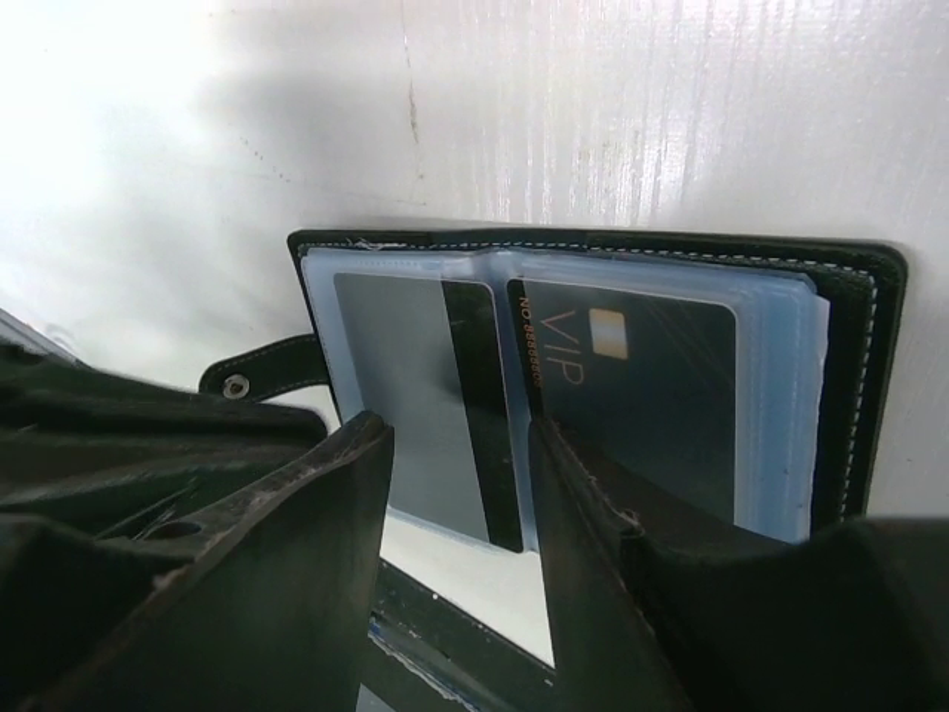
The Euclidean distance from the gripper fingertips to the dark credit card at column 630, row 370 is 5 cm.
